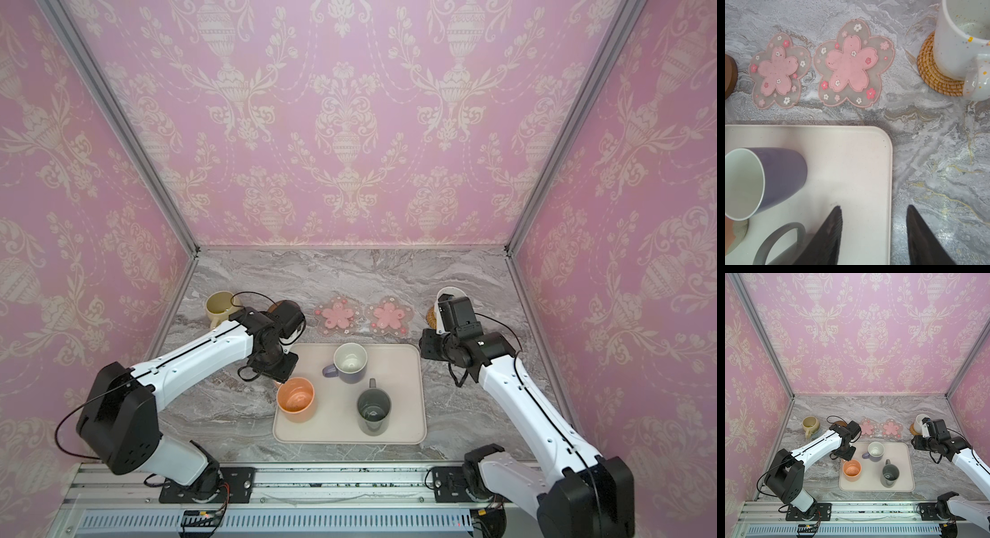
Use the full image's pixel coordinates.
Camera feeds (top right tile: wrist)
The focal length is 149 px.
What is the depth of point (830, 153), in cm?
25.9
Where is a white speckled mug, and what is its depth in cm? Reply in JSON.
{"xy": [965, 45], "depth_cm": 13.7}
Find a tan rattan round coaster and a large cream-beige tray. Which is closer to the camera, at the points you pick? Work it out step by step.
Tan rattan round coaster: pixel (933, 69), depth ≈ 22.7 cm
Large cream-beige tray: pixel (843, 149), depth ≈ 25.4 cm
Comparison: 22.7 < 25.4
Closer to the camera: tan rattan round coaster
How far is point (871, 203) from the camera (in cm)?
23.4
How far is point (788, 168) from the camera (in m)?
0.221
